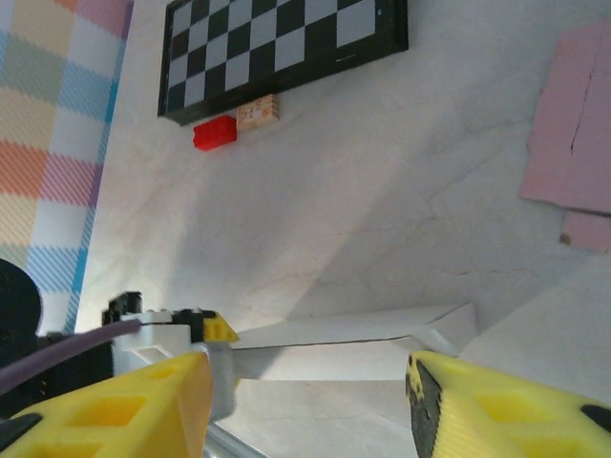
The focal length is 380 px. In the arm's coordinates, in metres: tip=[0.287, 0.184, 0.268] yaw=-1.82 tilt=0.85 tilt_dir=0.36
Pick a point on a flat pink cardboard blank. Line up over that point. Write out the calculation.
Flat pink cardboard blank: at (573, 125)
Going straight down, the gripper lands at: (442, 335)
Error right in the picture ≈ 0.080 m
Error up in the picture ≈ 0.147 m
Picture right, in the arm's axes = (cos(yaw), sin(yaw)) = (cos(-1.82), sin(-1.82)) = (-0.247, -0.969)
Picture up, in the arm's axes = (-sin(yaw), cos(yaw)) = (0.969, -0.247)
Move = error right × picture right + error up × picture up = 0.080 × (-0.247, -0.969) + 0.147 × (0.969, -0.247) = (0.123, -0.114) m
Target = tip + move = (0.287, 0.184) + (0.123, -0.114) = (0.410, 0.070) m
Length of the move = √(0.123² + (-0.114)²) = 0.168 m
Lined up already (within 0.02 m)? 0.168 ≥ 0.02, so no
